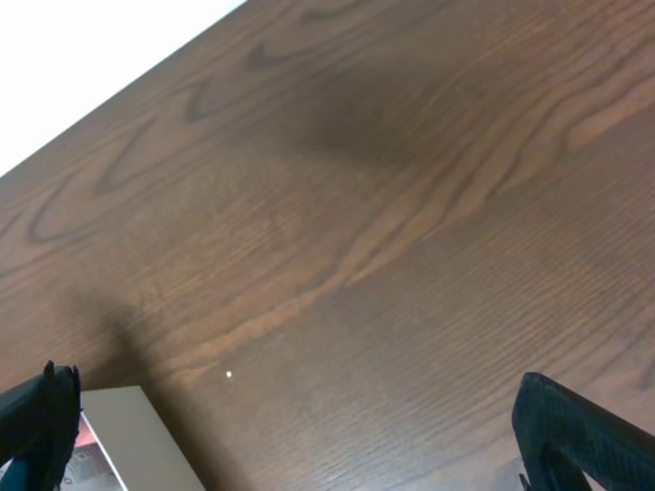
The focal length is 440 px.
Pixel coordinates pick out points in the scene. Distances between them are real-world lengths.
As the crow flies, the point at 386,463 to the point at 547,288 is 193mm.
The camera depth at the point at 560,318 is 365mm.
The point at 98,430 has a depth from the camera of 326mm.
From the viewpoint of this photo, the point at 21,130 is 509mm away.
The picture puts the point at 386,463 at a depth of 365mm.
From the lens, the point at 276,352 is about 406mm away.
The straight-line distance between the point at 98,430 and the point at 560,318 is 371mm.
